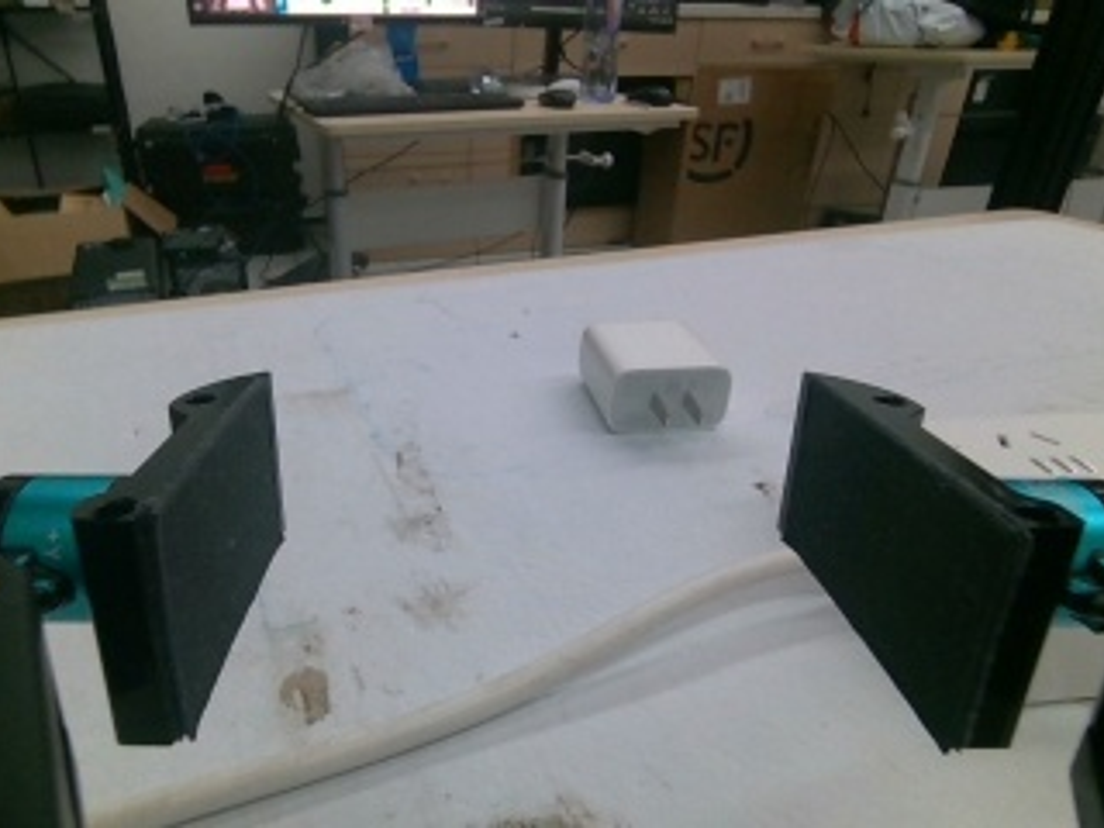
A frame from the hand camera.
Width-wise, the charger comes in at 6cm.
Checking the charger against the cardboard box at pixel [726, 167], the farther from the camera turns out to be the cardboard box.
